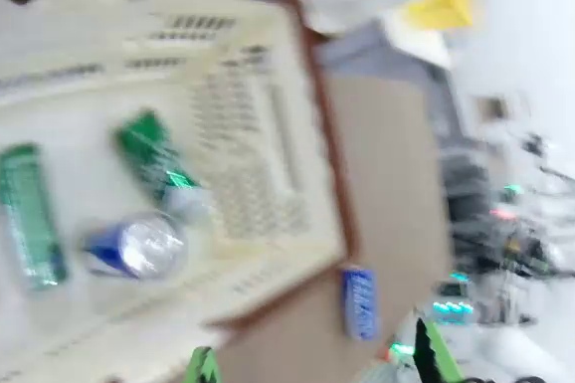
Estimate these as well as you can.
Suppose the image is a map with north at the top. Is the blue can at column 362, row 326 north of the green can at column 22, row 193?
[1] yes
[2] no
[2] no
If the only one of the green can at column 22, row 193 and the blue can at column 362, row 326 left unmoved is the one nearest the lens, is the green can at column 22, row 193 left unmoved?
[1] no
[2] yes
[2] yes
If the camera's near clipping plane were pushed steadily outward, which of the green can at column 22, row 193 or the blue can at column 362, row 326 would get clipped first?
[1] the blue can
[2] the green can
[2] the green can
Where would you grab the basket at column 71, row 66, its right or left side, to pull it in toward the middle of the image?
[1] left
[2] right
[2] right
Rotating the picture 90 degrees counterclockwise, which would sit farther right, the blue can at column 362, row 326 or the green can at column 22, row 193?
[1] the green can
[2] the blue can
[2] the blue can
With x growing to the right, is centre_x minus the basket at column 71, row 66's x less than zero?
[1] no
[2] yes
[1] no
